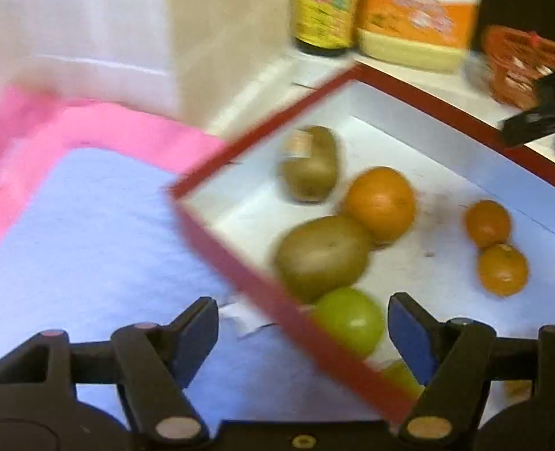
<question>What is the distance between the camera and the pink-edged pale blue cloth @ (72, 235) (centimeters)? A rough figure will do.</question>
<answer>About 35 cm.</answer>
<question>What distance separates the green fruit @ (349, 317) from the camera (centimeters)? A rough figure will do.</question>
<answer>About 25 cm.</answer>
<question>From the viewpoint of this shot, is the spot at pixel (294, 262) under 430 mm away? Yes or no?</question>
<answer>Yes.</answer>
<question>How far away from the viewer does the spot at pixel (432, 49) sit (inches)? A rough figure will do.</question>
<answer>About 18 in.</answer>
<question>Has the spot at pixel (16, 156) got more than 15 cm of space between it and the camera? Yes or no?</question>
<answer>Yes.</answer>
